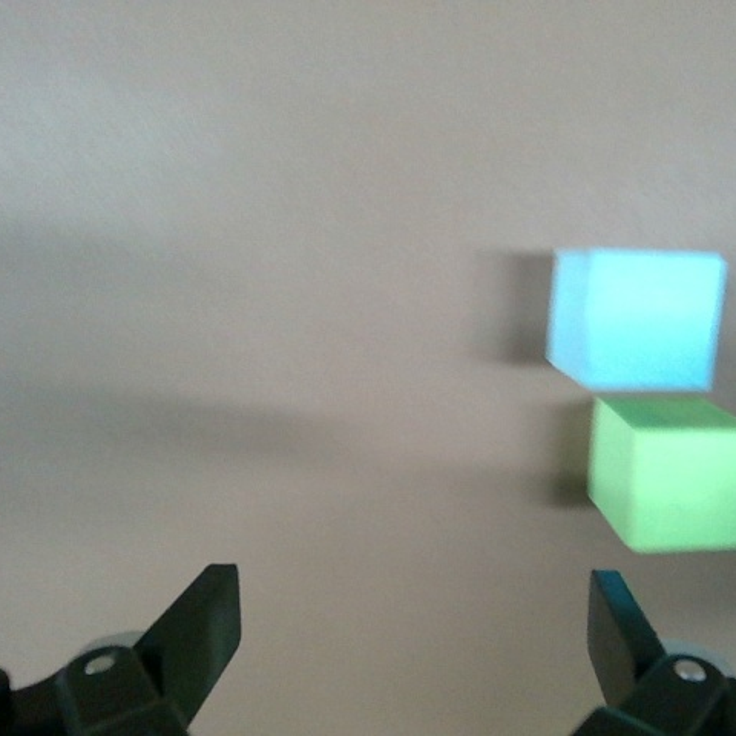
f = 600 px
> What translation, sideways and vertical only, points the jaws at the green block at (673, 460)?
112 mm right; 13 mm up.
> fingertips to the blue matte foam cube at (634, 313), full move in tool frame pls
88 mm right; 80 mm up; 97 mm forward.
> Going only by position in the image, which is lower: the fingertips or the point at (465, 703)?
The point at (465, 703).
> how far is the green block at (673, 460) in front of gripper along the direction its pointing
About 111 mm.
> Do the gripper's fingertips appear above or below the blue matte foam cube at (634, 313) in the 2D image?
Below.
